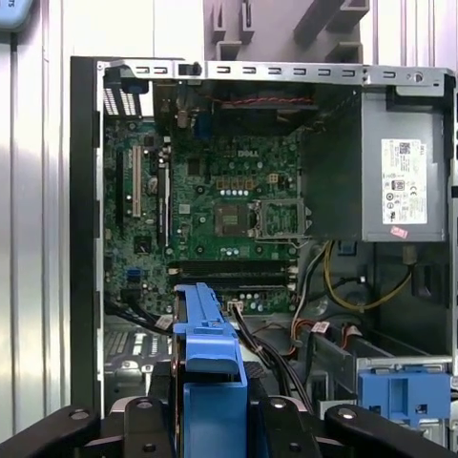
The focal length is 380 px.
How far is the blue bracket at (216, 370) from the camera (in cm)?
13.6
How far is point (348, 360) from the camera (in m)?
0.354
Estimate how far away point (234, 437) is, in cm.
12.6
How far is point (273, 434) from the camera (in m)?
0.098
